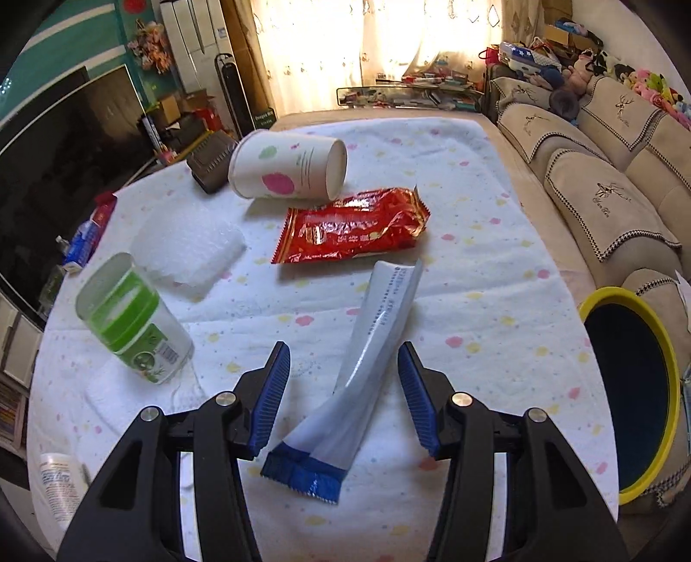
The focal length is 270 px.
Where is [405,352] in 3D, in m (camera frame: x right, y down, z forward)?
(0.027, 0.030, 0.109)

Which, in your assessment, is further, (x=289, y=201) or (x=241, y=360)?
(x=289, y=201)

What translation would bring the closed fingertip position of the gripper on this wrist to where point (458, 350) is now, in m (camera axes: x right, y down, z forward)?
(0.061, 0.000, 0.001)

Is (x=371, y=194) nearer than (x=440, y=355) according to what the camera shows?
No

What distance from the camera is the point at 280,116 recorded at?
229.6cm

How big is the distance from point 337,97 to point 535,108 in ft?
5.48

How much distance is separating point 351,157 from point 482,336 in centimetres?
20.5

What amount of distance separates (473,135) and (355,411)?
1.011 ft

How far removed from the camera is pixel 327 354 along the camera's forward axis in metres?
0.14

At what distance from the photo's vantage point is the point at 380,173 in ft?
0.75

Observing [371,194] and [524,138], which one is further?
[524,138]

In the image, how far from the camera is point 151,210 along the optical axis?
0.885ft

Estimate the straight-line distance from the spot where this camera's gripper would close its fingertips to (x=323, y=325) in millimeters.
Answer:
27

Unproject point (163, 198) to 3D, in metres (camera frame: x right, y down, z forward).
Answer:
(-0.233, -0.110, 0.275)

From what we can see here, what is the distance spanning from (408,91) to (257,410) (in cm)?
246.6

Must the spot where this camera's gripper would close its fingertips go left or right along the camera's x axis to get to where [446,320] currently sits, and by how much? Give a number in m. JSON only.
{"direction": "right", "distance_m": 0.058}

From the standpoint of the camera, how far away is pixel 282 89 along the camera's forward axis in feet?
6.81

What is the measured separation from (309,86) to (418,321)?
273.7cm

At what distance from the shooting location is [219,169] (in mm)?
251

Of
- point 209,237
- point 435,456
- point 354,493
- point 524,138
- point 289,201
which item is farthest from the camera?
point 524,138

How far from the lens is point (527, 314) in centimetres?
13.5

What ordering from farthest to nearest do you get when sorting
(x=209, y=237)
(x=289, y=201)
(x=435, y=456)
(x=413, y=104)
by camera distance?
(x=413, y=104), (x=289, y=201), (x=209, y=237), (x=435, y=456)

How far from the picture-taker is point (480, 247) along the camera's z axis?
0.17m

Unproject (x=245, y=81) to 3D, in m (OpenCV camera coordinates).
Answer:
(-0.894, -1.849, 1.790)

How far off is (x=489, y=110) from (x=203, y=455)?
2.43 m

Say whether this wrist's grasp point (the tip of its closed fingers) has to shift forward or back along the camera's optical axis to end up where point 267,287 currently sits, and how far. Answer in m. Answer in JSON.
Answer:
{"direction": "forward", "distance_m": 0.043}

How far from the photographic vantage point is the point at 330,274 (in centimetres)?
17.1
